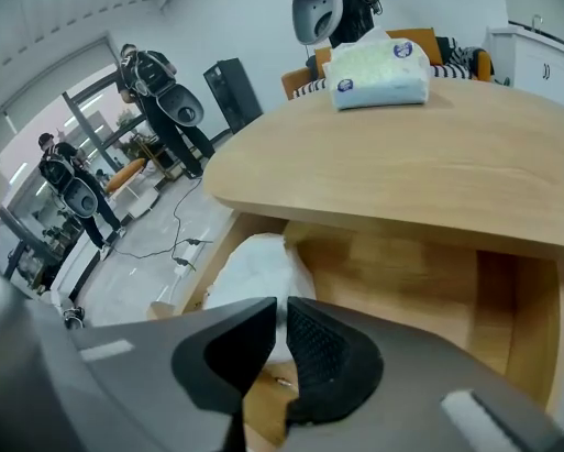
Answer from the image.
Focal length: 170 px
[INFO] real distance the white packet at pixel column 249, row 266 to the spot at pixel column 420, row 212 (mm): 127
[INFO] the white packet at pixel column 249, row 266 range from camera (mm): 138
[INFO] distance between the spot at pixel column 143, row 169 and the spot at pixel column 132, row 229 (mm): 907
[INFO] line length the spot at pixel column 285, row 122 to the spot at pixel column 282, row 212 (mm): 213
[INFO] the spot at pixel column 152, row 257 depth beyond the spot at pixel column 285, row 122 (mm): 747
